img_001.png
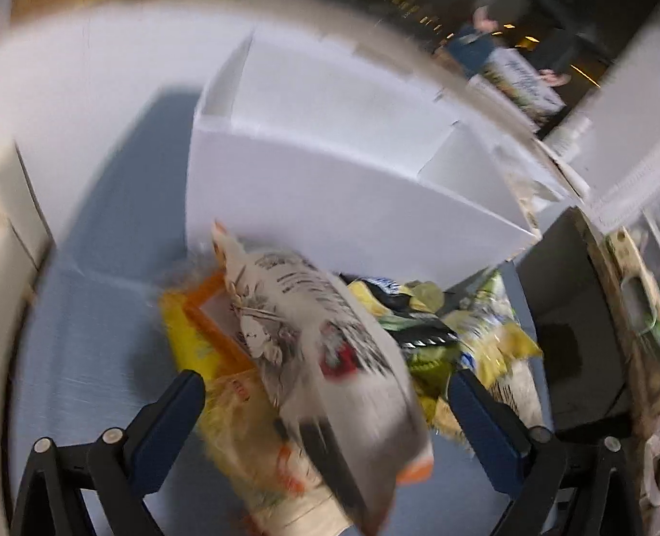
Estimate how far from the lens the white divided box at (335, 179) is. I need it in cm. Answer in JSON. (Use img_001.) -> {"answer_cm": 16.3}
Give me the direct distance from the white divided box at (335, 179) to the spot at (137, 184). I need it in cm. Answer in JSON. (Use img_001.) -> {"answer_cm": 19.5}
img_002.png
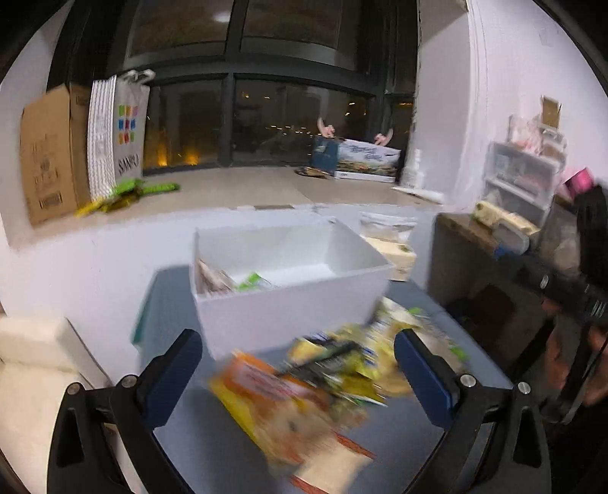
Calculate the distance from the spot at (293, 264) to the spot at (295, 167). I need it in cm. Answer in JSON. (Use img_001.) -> {"answer_cm": 5.4}
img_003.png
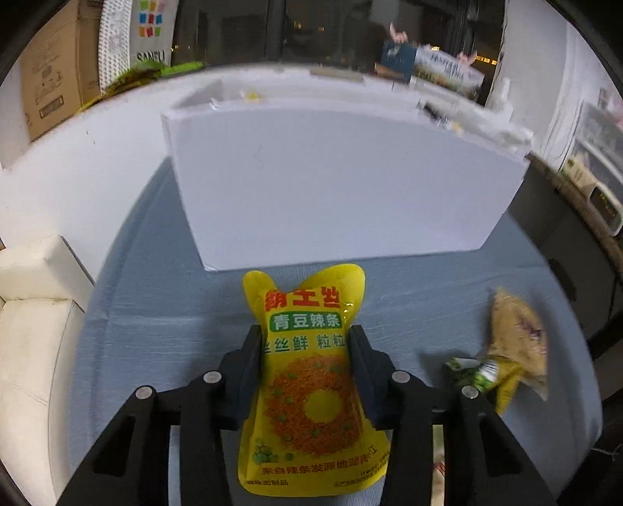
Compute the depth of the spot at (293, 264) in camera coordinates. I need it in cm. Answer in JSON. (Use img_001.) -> {"answer_cm": 14.4}
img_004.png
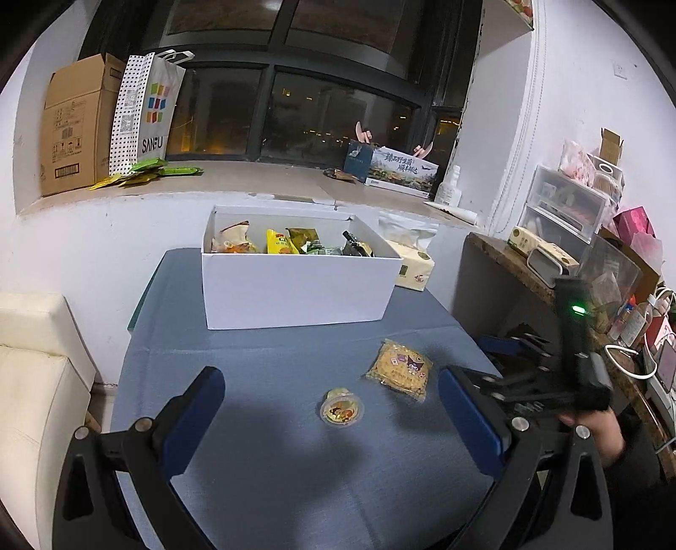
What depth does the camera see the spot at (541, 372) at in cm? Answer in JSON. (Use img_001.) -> {"answer_cm": 32.0}
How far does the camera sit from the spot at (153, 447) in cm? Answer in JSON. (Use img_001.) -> {"answer_cm": 6.2}
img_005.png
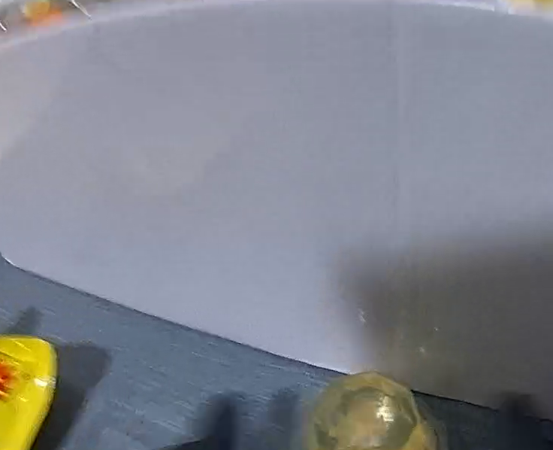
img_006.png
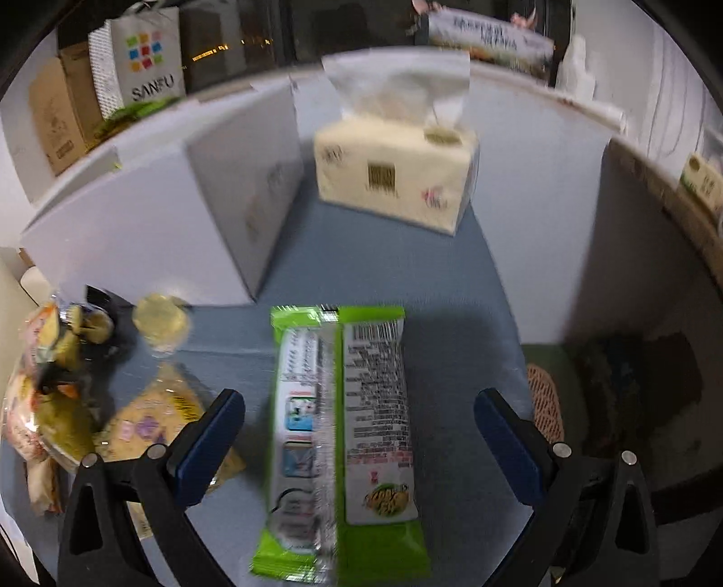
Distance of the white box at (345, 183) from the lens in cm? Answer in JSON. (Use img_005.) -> {"answer_cm": 8.1}
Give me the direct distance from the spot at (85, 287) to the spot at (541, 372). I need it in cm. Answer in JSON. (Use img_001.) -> {"answer_cm": 52.3}
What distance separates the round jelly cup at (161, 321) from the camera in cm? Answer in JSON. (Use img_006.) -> {"answer_cm": 16.0}
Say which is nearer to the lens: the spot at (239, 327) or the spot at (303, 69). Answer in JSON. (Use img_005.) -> {"answer": "spot at (303, 69)"}
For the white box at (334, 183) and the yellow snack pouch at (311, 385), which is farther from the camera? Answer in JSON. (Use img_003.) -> {"answer": "white box"}
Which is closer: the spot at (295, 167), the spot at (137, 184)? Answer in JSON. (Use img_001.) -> {"answer": "spot at (295, 167)"}
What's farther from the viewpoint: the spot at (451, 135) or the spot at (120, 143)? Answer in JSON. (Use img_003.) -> {"answer": "spot at (120, 143)"}
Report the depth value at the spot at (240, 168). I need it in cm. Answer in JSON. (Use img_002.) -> {"answer_cm": 87.7}
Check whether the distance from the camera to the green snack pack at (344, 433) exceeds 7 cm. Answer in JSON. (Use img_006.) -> {"answer": true}
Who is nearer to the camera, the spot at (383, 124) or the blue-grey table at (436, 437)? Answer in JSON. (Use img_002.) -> {"answer": "blue-grey table at (436, 437)"}
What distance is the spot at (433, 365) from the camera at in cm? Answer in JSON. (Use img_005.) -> {"answer_cm": 11.4}
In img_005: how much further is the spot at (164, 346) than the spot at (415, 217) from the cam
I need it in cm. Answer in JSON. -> {"answer_cm": 8.7}
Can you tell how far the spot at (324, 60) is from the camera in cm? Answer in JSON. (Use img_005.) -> {"answer_cm": 6.5}
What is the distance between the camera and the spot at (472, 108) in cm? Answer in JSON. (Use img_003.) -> {"answer_cm": 22.0}
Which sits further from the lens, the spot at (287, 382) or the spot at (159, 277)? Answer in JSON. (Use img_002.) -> {"answer": "spot at (159, 277)"}
